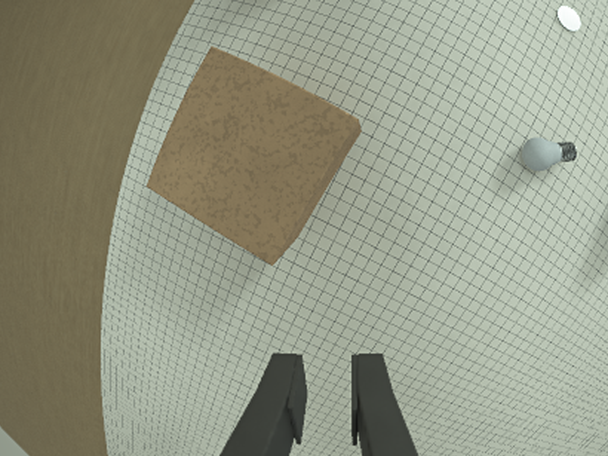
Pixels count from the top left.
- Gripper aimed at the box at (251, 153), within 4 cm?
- no
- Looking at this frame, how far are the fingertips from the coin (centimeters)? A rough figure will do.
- 28 cm, roughly.
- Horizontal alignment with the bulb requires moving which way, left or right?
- Looks like right.
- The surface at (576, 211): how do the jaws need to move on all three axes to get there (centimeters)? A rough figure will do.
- 18 cm right, 4 cm up and 11 cm forward to reach the surface at (576, 211).
